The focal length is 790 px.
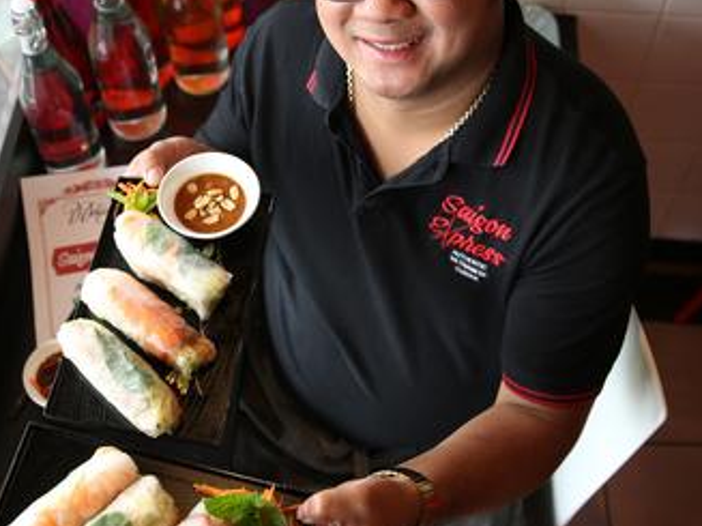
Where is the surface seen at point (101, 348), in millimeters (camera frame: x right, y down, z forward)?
(-322, 111, 986)

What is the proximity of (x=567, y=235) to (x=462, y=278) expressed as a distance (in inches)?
6.2

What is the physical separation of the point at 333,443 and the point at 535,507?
1.23 ft

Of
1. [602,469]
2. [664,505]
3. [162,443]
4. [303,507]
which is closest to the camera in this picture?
[303,507]

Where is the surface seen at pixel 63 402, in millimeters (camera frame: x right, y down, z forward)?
(-374, 181, 987)

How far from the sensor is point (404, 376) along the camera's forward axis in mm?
1171

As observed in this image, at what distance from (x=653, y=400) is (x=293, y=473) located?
1.80 ft

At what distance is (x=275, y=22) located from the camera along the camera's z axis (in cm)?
119

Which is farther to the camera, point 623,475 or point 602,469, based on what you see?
point 623,475

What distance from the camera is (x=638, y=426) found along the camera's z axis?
3.54ft

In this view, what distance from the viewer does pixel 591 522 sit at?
6.60ft

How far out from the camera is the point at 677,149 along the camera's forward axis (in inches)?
78.0

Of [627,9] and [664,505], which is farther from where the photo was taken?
[664,505]

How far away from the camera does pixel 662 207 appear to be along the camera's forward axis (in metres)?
2.18

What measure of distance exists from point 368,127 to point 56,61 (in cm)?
55

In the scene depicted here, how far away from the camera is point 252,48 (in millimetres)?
1212

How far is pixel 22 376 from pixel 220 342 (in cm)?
35

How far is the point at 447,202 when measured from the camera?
1054 mm

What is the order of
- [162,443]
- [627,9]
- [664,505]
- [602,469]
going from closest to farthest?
[162,443] < [602,469] < [627,9] < [664,505]

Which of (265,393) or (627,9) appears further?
(627,9)

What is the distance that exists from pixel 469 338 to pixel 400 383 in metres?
0.13

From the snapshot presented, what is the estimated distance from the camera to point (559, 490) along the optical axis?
1.32 metres

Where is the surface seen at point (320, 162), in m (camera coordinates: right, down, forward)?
(-0.05, -0.15, 1.15)
